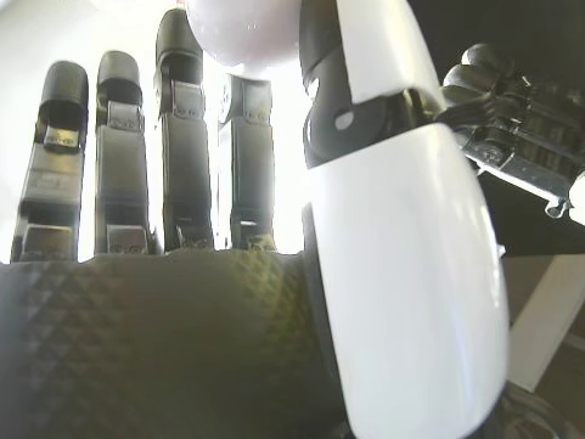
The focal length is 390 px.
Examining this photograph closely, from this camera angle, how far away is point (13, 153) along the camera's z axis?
0.960 feet

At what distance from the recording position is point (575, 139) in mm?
236

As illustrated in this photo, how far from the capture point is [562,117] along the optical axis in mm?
242

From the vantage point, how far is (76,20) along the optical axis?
0.291 m

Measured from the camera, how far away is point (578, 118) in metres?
0.241

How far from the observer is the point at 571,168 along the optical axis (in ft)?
0.752

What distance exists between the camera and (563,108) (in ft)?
0.801

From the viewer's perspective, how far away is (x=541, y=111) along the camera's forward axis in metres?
0.244

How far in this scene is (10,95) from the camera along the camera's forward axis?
0.283m

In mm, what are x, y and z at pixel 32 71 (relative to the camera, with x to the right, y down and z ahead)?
(-208, -119, 286)
